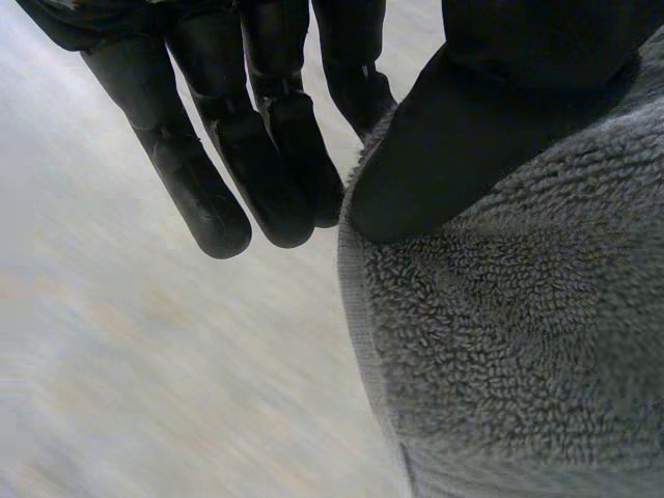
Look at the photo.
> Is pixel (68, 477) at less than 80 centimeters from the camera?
Yes
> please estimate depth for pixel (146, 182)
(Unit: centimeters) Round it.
About 54 centimeters
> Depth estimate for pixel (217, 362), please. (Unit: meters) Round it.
About 0.51 meters
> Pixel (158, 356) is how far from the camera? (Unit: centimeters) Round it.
About 50 centimeters
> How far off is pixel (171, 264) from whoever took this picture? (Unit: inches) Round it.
About 21 inches
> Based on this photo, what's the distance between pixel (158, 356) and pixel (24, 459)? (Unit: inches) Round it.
About 7 inches
